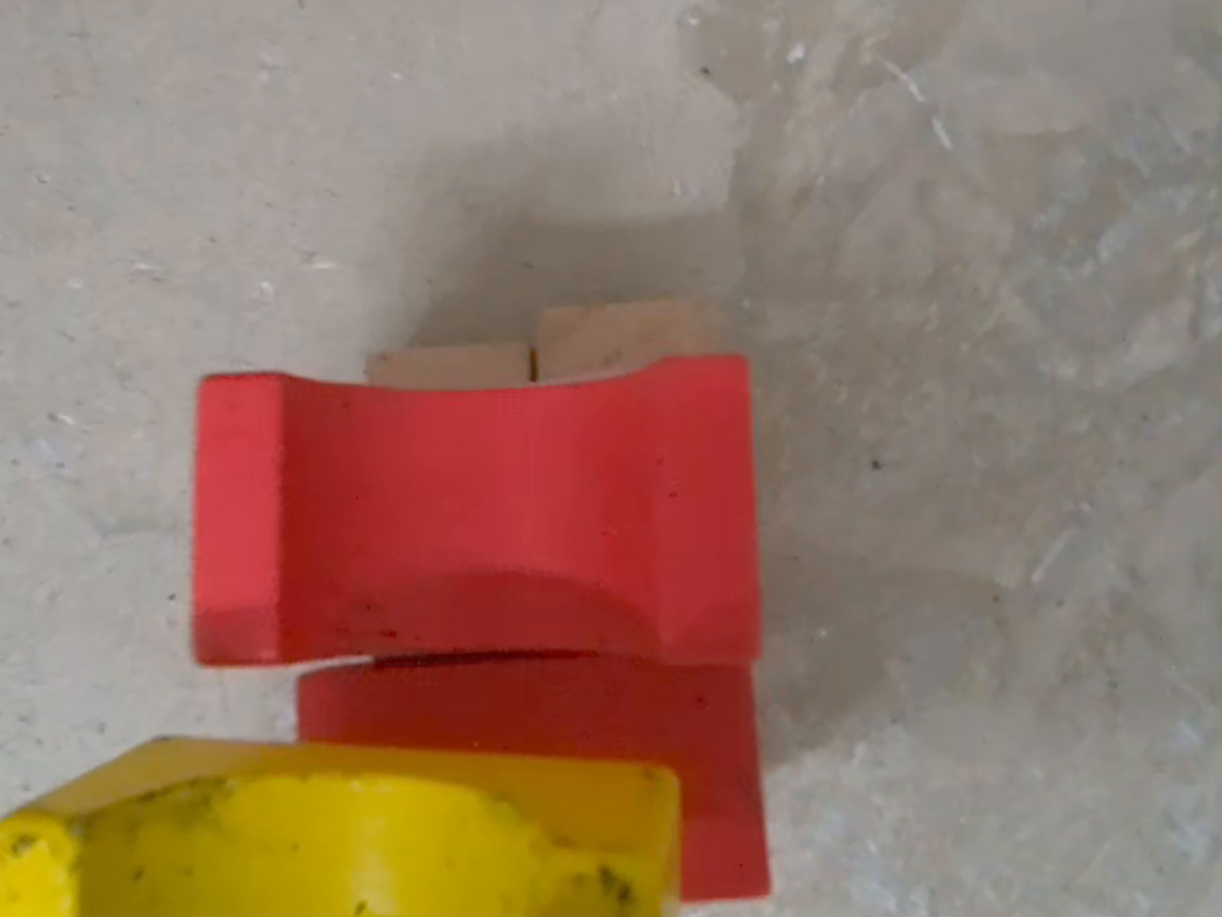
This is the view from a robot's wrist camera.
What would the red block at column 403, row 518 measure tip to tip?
Approximately 0.059 m.
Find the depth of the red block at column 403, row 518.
Its depth is about 0.131 m.
